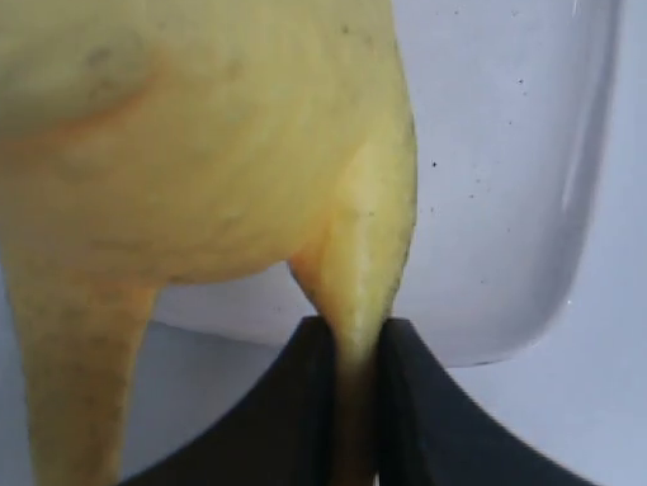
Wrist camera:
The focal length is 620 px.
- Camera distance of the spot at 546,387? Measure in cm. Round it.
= 20
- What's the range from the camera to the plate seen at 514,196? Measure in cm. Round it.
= 21
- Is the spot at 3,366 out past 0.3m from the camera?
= no
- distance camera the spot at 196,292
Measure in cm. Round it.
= 21
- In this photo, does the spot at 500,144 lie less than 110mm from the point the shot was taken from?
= no
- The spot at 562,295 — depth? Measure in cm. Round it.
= 20
